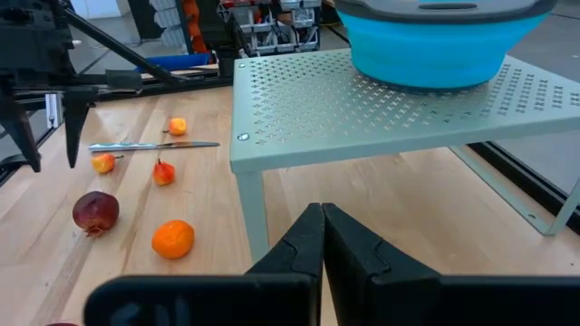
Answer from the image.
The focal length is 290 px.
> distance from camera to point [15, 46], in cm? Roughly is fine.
24 centimeters
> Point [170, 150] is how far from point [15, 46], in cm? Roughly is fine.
27 centimeters
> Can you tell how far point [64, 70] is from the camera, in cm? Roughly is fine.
28 centimeters
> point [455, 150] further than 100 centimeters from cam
no
